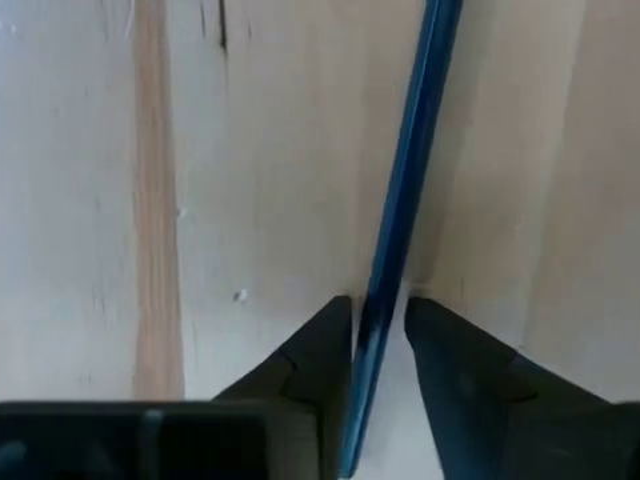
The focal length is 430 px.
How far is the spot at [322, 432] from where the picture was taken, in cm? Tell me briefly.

The range from the camera to the spot at [322, 432] is 5.8 centimeters.

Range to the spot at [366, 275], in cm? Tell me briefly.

The range from the camera to the spot at [366, 275] is 11.0 centimeters.

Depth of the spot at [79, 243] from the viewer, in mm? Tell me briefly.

The estimated depth of the spot at [79, 243] from the camera is 115 millimeters.

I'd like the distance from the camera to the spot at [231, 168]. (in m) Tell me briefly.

The spot at [231, 168] is at a depth of 0.106 meters.

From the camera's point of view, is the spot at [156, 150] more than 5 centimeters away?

Yes

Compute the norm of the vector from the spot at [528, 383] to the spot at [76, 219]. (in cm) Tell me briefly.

A string stretched from the spot at [528, 383] to the spot at [76, 219] would measure 10.9 centimeters.

